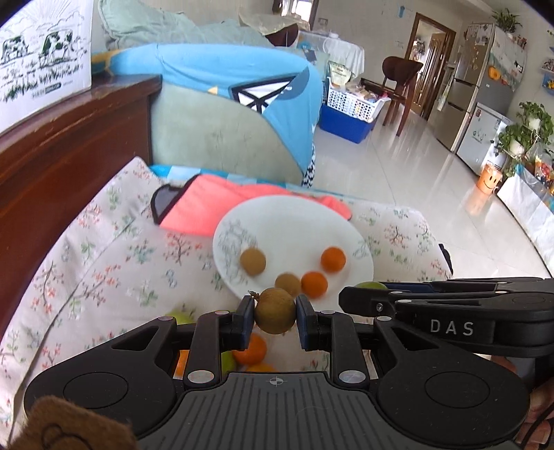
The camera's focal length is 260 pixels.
the surface at (78,299) z-depth (centimetres): 22.5
depth at the surface at (361,269) (centimetres): 31.8
the surface at (447,314) z-depth (centimetres): 8.8
distance from camera to the surface at (88,70) (centimetres): 24.6
front-most of the surface at (174,431), the surface at (266,319): surface at (174,431)
the surface at (396,179) camera distance (centimetres): 140.4
real distance the surface at (88,70) to the surface at (361,269) (centimetres): 49.5
